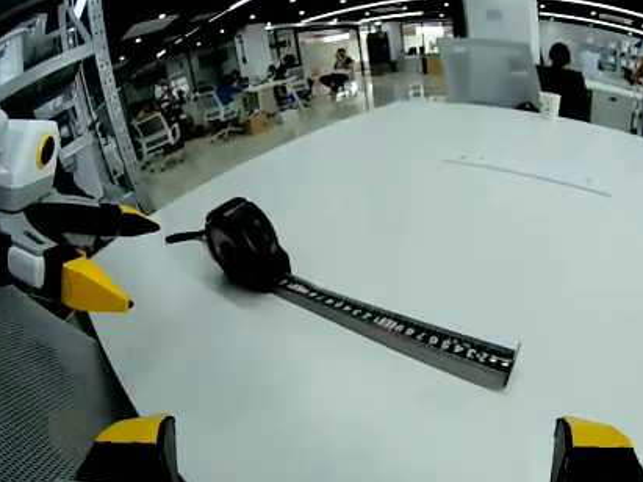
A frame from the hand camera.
which one is more distant the surface at (531,16) or the surface at (521,155)
A. the surface at (531,16) B. the surface at (521,155)
A
Along the viewing direction, how far away is the surface at (487,13)?
A. 364 centimeters B. 176 centimeters
A
Tell me the distance between the camera and the surface at (323,43).
A. 1461 centimeters B. 858 centimeters C. 2487 centimeters D. 504 centimeters
D
If I'm looking through this camera, how far away is the surface at (180,387)?
A. 17 centimeters B. 24 centimeters C. 48 centimeters D. 34 centimeters
B
Tell me the distance from the viewpoint to the surface at (557,17).
A. 369 centimeters B. 675 centimeters
A
What's the distance from my viewpoint to the surface at (592,44)?
A. 1055 centimeters B. 330 centimeters C. 716 centimeters D. 486 centimeters
B
